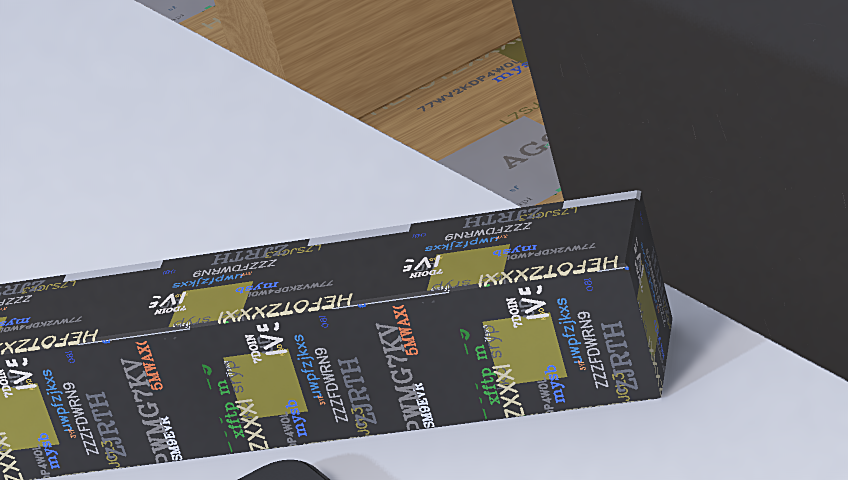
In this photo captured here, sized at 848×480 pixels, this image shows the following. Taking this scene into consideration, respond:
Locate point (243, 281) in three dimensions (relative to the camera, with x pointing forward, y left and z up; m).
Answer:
(0.832, 0.049, -0.011)

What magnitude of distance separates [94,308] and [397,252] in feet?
0.280

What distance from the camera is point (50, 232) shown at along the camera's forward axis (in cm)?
98.3

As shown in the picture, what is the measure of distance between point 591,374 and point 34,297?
0.524 ft

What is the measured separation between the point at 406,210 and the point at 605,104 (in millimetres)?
379

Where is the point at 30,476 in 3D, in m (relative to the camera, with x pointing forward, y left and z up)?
(0.852, 0.109, -0.065)

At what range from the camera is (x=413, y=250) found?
2.702 ft

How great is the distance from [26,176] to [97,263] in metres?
0.079

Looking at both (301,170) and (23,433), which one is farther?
(301,170)

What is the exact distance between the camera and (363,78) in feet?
9.529

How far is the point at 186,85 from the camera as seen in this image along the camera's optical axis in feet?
3.461

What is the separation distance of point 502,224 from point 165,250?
6.46 inches

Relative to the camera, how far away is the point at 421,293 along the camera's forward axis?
80.3 centimetres

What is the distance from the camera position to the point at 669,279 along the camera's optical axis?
1.326 metres

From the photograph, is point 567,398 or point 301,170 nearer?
point 567,398

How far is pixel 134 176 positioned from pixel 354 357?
0.685 ft

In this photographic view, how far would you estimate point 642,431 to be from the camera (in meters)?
0.798

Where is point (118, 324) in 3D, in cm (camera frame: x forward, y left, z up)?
(82.9, 8.2, -2.3)

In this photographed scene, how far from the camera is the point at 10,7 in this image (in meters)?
1.155

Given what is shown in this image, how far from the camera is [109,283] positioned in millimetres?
851
